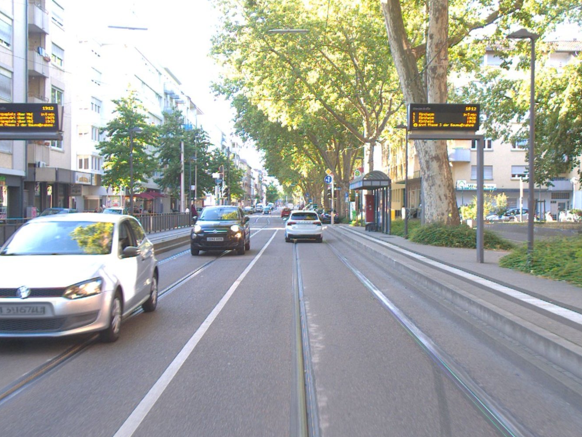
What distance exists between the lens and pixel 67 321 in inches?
317

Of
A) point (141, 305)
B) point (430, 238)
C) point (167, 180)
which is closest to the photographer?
point (141, 305)

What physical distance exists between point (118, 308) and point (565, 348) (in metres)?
4.95

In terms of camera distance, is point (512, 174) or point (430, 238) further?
point (512, 174)

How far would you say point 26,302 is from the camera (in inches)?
318

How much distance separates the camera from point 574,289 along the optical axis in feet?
34.7

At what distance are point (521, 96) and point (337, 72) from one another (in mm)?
17145

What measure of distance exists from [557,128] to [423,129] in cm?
1985

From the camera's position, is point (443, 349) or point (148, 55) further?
point (148, 55)

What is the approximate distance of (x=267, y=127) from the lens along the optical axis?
66504 millimetres

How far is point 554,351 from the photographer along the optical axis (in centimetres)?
657

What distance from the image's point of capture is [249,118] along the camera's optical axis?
70272 mm

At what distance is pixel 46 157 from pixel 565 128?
3141 centimetres

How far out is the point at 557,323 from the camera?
728 centimetres

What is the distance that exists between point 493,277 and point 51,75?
4097cm

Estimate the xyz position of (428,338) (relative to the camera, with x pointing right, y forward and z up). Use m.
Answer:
(1.65, 8.48, -1.37)

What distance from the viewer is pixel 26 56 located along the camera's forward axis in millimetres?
42602

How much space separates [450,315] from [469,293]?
1.35 feet

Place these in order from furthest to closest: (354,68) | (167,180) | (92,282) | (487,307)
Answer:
1. (167,180)
2. (354,68)
3. (487,307)
4. (92,282)

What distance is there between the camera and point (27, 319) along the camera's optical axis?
8.11 metres

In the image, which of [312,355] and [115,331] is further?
[115,331]

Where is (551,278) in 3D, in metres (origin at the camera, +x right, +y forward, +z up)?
(4.59, 12.41, -1.02)

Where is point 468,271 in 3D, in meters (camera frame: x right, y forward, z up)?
(3.39, 13.49, -0.97)
